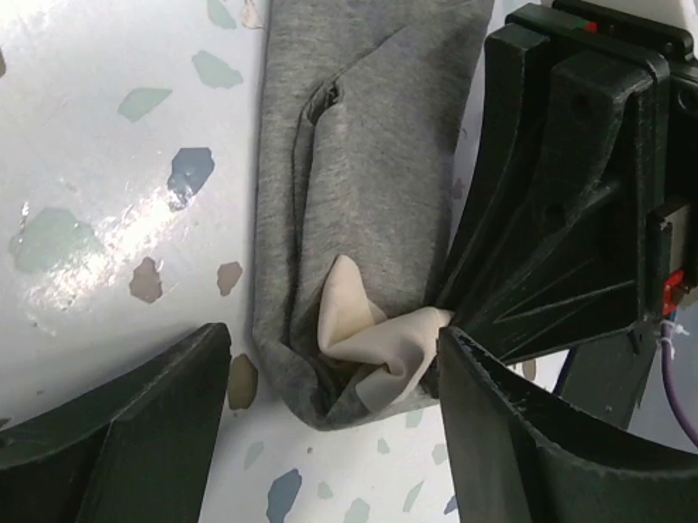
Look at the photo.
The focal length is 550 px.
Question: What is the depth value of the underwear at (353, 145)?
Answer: Around 177mm.

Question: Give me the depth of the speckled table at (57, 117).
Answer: Around 122mm.

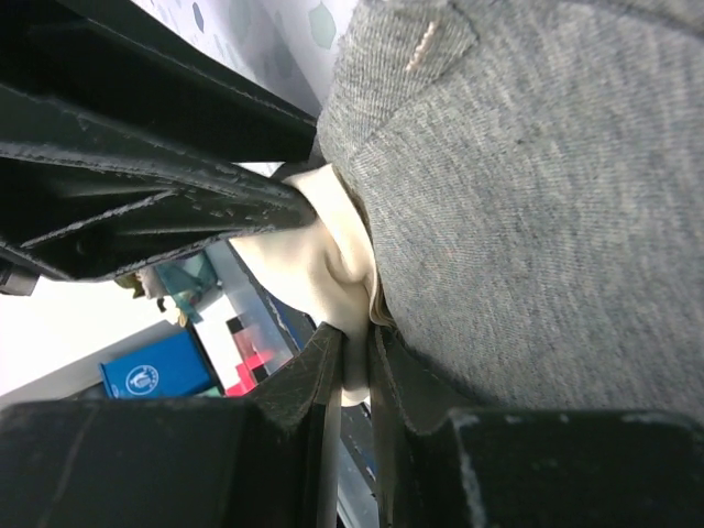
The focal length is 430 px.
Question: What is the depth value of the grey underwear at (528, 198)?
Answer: Around 69mm.

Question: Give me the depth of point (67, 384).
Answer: Around 1671mm.

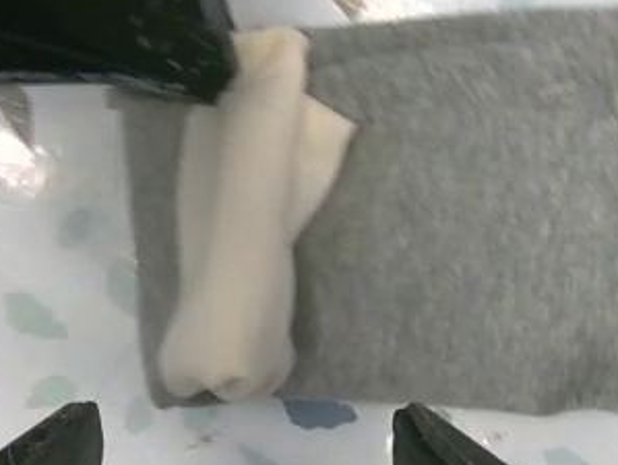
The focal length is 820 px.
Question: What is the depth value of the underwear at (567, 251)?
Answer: Around 203mm.

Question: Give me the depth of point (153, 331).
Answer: Around 205mm.

